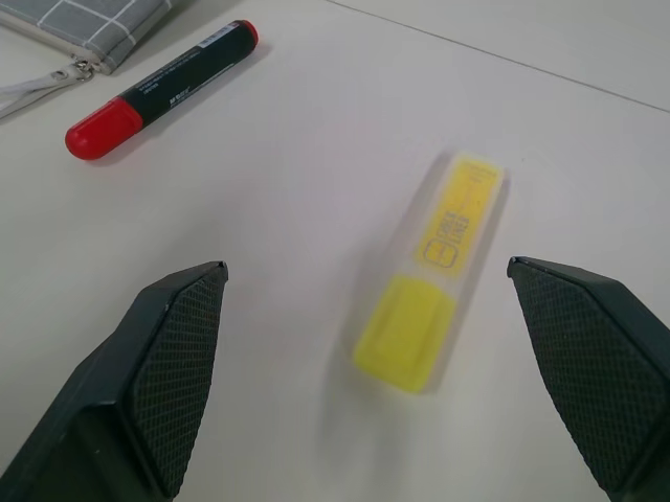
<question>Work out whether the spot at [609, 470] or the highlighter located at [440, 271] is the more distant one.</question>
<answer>highlighter located at [440, 271]</answer>
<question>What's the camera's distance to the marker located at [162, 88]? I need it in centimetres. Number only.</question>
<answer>21.0</answer>
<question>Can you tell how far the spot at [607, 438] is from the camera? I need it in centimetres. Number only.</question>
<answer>6.7</answer>
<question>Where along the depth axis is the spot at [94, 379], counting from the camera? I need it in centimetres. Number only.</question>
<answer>5.8</answer>
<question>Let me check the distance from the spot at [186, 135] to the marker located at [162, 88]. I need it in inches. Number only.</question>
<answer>1.0</answer>
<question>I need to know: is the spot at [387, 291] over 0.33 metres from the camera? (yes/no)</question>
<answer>no</answer>
